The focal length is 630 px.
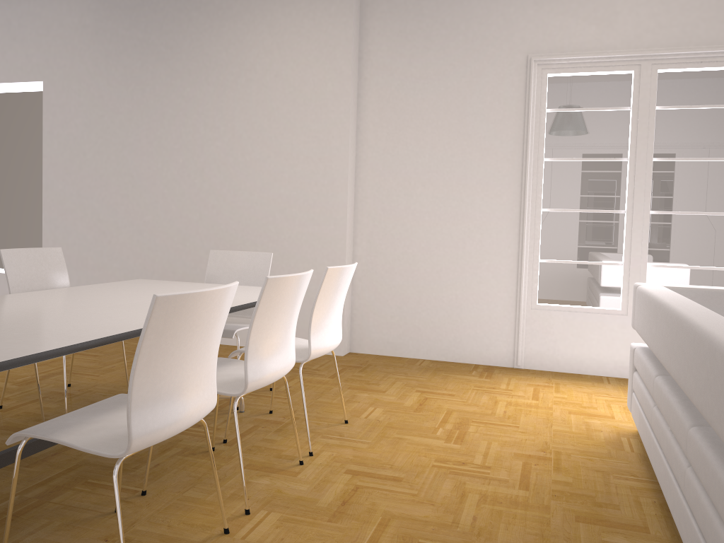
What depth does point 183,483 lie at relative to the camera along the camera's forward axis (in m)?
2.69

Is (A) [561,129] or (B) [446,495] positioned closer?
(B) [446,495]

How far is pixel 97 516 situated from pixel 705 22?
4996 millimetres

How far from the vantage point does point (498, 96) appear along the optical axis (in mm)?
5088

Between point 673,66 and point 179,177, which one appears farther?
point 179,177

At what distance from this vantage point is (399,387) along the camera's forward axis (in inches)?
173

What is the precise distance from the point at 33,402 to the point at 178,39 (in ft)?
11.4

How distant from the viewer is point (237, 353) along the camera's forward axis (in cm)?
327

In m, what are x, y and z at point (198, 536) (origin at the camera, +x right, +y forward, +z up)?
(-0.59, 2.25, -1.00)

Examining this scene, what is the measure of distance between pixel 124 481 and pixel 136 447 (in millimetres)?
1053

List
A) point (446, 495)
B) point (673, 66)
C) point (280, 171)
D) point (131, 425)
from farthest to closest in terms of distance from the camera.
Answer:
point (280, 171), point (673, 66), point (446, 495), point (131, 425)

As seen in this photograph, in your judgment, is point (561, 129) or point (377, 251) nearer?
point (561, 129)

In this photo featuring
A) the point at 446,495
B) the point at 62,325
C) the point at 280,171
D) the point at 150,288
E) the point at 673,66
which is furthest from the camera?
the point at 280,171

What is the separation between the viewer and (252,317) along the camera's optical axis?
95.7 inches

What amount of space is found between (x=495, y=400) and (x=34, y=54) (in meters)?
5.49

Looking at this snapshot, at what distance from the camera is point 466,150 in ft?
17.0

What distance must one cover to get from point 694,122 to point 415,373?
9.30 ft

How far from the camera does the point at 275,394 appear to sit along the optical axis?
4.12 meters

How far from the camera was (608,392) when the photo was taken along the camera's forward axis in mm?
4461

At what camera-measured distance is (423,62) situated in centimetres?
526

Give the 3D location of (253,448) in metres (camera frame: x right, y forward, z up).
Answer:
(-0.54, 3.14, -0.95)

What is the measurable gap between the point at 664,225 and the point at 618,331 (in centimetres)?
88

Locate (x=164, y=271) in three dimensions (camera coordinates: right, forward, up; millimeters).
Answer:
(-1855, 5885, -120)
